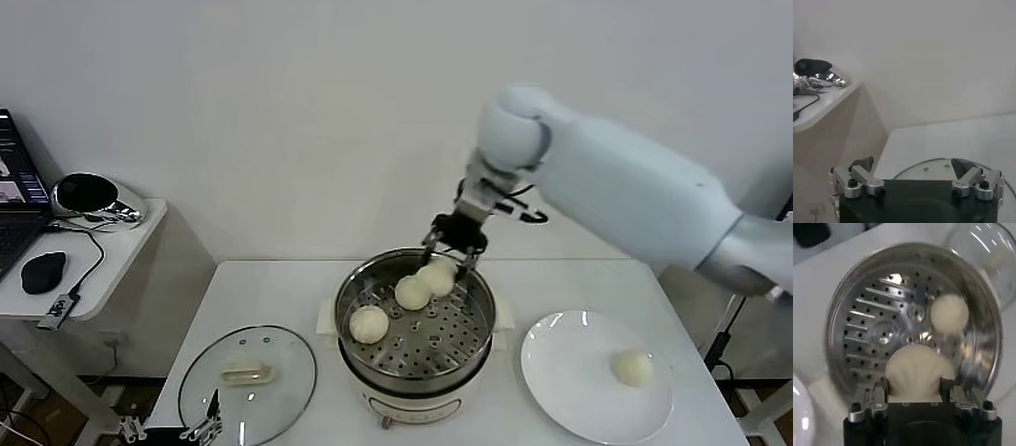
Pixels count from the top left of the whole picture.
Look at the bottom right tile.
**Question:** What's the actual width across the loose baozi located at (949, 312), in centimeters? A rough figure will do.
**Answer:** 7 cm

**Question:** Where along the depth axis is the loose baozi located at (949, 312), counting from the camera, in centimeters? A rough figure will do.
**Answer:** 36 cm

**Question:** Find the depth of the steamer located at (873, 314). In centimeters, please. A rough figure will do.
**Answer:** 36 cm

